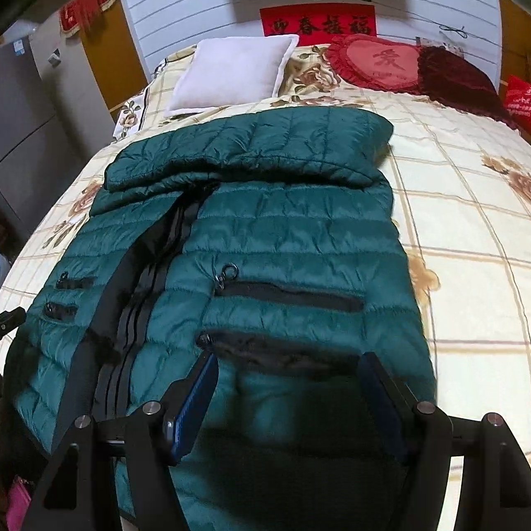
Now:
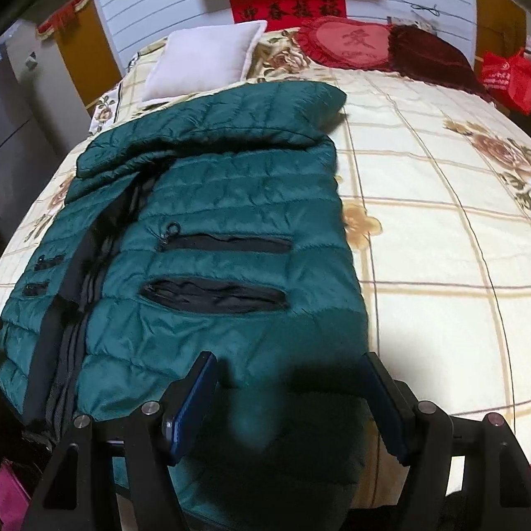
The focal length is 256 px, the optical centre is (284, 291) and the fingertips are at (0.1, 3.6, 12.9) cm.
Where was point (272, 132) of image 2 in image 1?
[331, 168]
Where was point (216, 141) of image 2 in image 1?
[268, 170]
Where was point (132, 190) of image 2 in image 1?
[172, 214]
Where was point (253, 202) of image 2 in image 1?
[318, 249]
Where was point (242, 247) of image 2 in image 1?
[310, 302]
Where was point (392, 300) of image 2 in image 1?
[450, 359]
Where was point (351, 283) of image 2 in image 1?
[423, 348]
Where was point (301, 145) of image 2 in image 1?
[359, 185]
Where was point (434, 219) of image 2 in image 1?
[483, 272]
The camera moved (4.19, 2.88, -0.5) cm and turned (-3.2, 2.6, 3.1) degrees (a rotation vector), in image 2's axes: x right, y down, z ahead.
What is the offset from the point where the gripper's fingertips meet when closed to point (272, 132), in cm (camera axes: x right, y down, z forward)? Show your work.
In image 1: (331, 168)
Lens distortion: too large to triangulate
Depth by eye ~ 23.2 cm
Right of the camera ~ -1.2 cm
Down from the camera ~ -16.7 cm
Offset = (right, down, depth) - fingertips = (-1.2, -16.7, 23.2) - (0.1, 3.6, 12.9) = (-1.3, -20.3, 10.3) cm
If I closed now, would that point be between the fingertips? no
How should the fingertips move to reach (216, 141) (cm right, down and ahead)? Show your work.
In image 1: (268, 170)
Lens distortion: too large to triangulate
Depth by eye ~ 24.9 cm
Right of the camera ~ -7.7 cm
Down from the camera ~ -17.1 cm
Offset = (right, down, depth) - fingertips = (-7.7, -17.1, 24.9) - (0.1, 3.6, 12.9) = (-7.8, -20.7, 12.0) cm
If I closed now, would that point be between the fingertips? no
